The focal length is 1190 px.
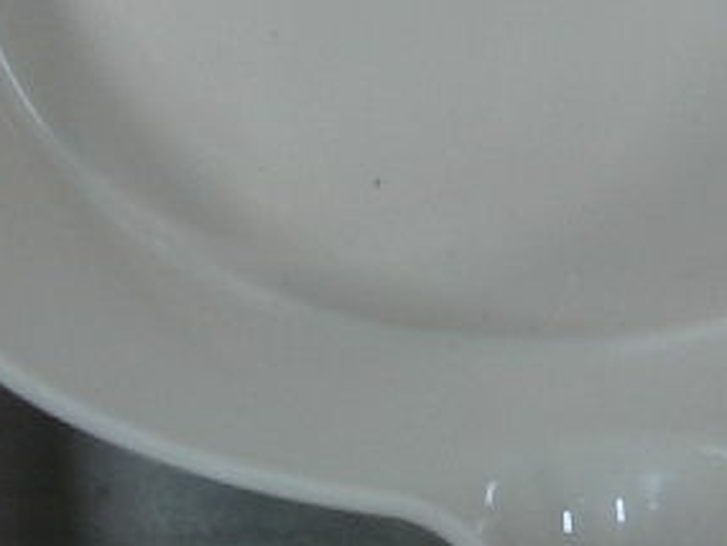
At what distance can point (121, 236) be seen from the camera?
217 mm

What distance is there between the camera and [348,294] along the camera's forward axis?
0.212m

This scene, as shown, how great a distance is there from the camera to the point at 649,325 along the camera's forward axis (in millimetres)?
207

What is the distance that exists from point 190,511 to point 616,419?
0.079 meters

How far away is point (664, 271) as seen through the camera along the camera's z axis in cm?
20.5

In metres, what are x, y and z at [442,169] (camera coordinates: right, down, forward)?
(0.014, -0.018, 0.209)

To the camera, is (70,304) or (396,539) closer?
(70,304)

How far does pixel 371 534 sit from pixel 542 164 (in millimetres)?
73

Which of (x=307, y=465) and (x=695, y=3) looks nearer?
(x=307, y=465)

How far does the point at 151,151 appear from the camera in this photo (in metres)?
0.215

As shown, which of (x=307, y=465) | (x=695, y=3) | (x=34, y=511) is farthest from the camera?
(x=34, y=511)

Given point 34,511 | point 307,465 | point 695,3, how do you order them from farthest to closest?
point 34,511 > point 695,3 > point 307,465

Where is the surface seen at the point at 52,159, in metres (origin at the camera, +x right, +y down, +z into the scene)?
(-0.053, -0.019, 0.217)

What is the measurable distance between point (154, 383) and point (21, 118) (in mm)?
64

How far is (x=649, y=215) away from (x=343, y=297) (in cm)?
5.6

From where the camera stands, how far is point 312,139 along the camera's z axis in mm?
211

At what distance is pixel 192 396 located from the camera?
179 mm

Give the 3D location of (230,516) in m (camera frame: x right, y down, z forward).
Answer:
(-0.024, 0.044, 0.218)

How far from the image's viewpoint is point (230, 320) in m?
0.214

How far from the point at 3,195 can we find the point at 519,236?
0.278 ft

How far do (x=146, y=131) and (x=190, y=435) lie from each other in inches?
2.69

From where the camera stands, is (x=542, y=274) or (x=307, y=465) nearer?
(x=307, y=465)

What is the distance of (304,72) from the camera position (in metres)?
0.210
